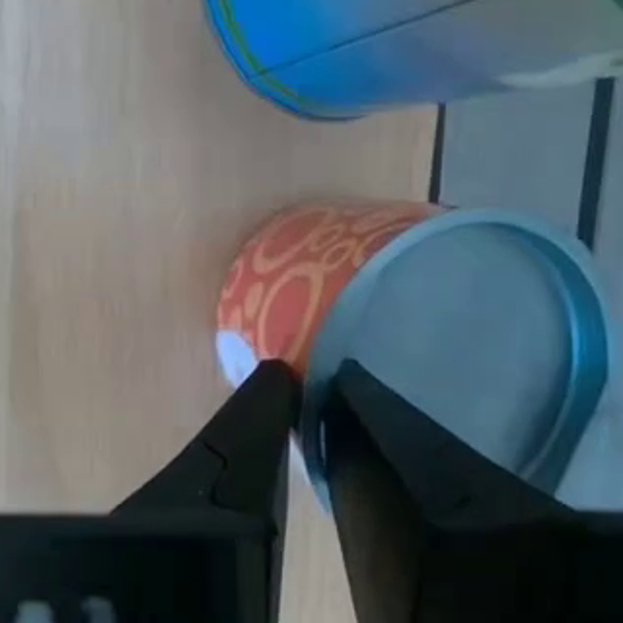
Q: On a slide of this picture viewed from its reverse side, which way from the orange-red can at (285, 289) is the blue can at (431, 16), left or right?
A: Left
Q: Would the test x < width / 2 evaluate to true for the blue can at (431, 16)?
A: No
